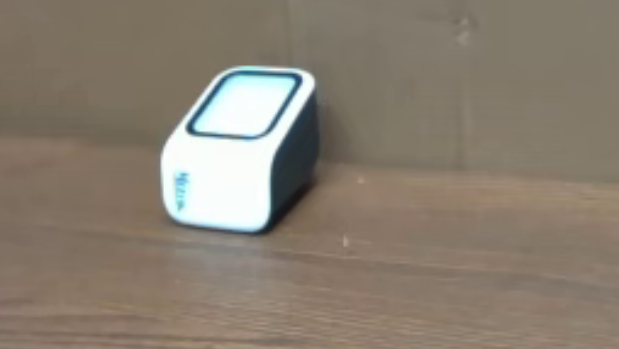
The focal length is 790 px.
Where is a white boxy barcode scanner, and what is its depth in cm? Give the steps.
Location: (240, 157)
Endpoints: (164, 148), (318, 148)
Span in the image = 318 - 164 = 154 px
Real span ≈ 11.5 cm
Distance = focal length * real span / span in the image = 790 * 11.5 / 154 = 59.0 cm
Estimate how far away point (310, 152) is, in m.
0.621
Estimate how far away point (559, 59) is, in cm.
60.3
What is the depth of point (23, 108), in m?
0.818
